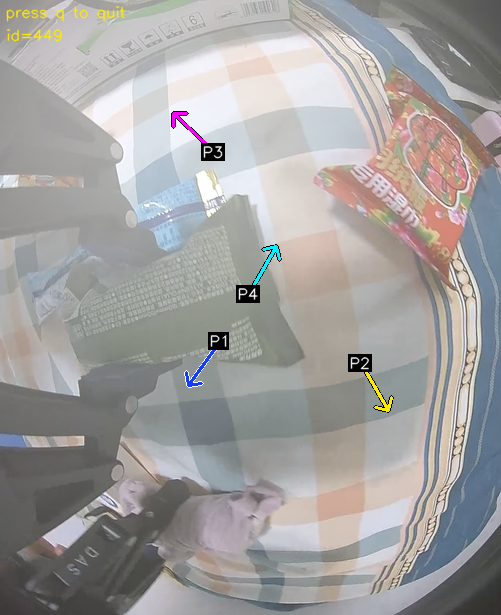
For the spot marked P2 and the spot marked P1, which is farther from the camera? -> The spot marked P1
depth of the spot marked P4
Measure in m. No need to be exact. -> 0.09 m
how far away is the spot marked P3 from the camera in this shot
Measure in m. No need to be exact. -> 0.09 m
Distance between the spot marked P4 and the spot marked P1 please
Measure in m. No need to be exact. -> 0.07 m
